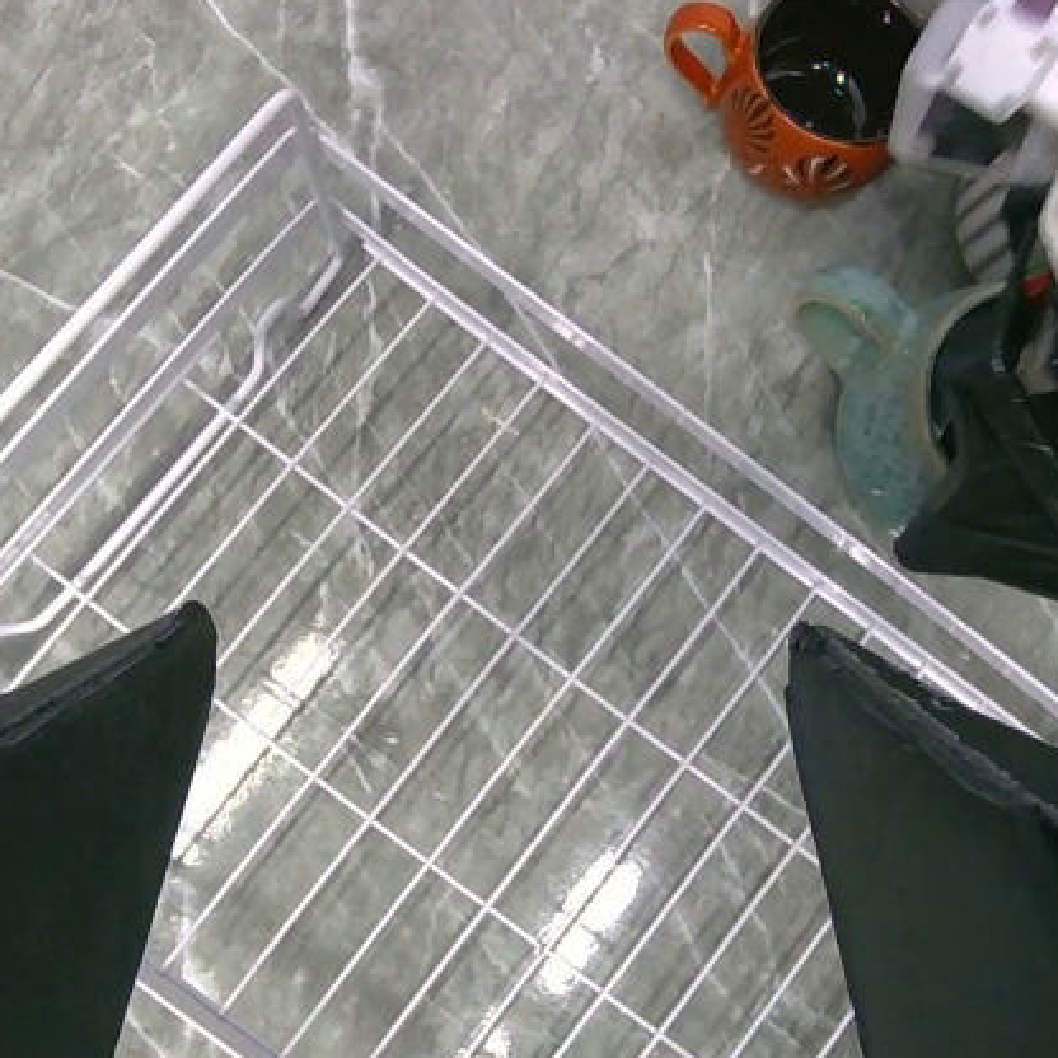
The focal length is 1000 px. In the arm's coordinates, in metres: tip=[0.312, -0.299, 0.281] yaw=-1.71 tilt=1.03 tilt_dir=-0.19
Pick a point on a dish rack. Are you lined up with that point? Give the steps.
Dish rack: at (494, 873)
Going straight down, the gripper lands at: (477, 657)
Error right in the image ~ 0.009 m
Error up in the image ~ -0.088 m
Image right, in the arm's axes = (cos(yaw), sin(yaw)) = (cos(-1.71), sin(-1.71)) = (-0.139, -0.990)
Image up, in the arm's axes = (-sin(yaw), cos(yaw)) = (0.990, -0.139)
Move = error right * image right + error up * image up = 0.009 * (-0.139, -0.990) + (-0.088) * (0.990, -0.139) = (-0.088, 0.003) m
Goal = tip + move = (0.312, -0.299) + (-0.088, 0.003) = (0.224, -0.296) m
Length of the move = sqrt((-0.088)**2 + 0.003**2) = 0.088 m
Lined up (within 0.02 m)? 0.088 >= 0.02, so no
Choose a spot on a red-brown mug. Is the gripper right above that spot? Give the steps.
Red-brown mug: at (804, 85)
Going straight down, the gripper lands at: (477, 657)
Error right in the image ~ 0.138 m
Error up in the image ~ 0.250 m
Image right, in the arm's axes = (cos(yaw), sin(yaw)) = (cos(-1.71), sin(-1.71)) = (-0.139, -0.990)
Image up, in the arm's axes = (-sin(yaw), cos(yaw)) = (0.990, -0.139)
Move = error right * image right + error up * image up = 0.138 * (-0.139, -0.990) + 0.250 * (0.990, -0.139) = (0.228, -0.171) m
Goal = tip + move = (0.312, -0.299) + (0.228, -0.171) = (0.540, -0.470) m
Length of the move = sqrt(0.228**2 + (-0.171)**2) = 0.285 m
Lined up (within 0.02 m)? 0.285 >= 0.02, so no
